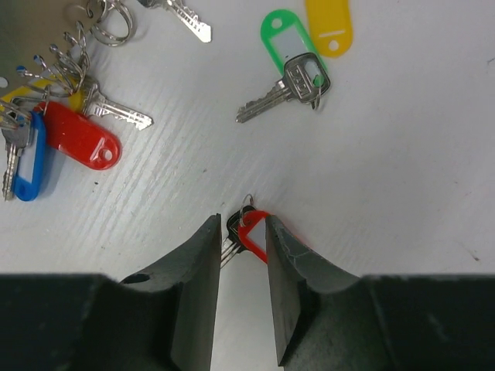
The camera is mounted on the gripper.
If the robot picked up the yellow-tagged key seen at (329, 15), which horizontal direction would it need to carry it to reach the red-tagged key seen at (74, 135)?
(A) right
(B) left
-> (B)
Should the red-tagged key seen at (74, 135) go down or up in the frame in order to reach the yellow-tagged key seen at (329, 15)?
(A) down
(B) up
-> (B)
